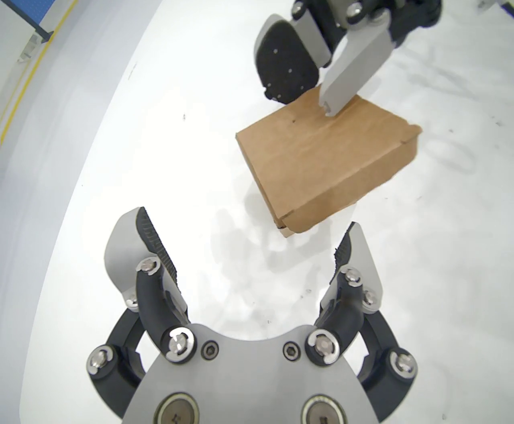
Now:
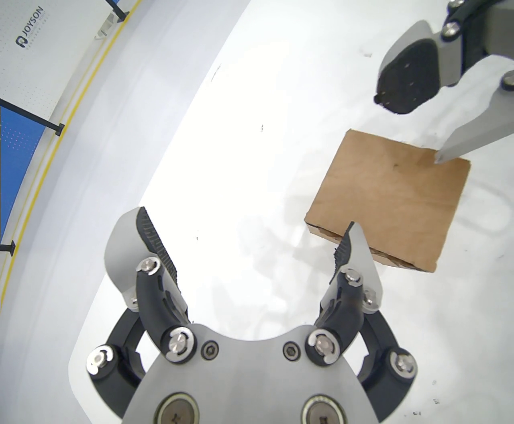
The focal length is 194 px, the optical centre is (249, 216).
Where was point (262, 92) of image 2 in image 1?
[180, 84]
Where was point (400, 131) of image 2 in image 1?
hidden
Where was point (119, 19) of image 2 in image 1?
[43, 39]
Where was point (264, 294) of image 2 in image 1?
[208, 285]
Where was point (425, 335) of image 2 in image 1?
hidden
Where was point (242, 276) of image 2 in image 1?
[184, 272]
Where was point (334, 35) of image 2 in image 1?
[241, 24]
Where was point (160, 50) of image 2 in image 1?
[89, 66]
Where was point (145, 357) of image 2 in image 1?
hidden
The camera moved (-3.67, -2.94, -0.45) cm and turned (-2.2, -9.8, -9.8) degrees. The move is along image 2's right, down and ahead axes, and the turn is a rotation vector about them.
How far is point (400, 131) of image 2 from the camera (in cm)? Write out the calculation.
Match in image 1: hidden, so can't triangulate
Depth by eye ~ 20.1 cm
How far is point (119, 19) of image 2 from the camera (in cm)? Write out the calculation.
Match in image 1: (43, 39)
Lens distortion: too large to triangulate
Depth by eye ~ 188.7 cm
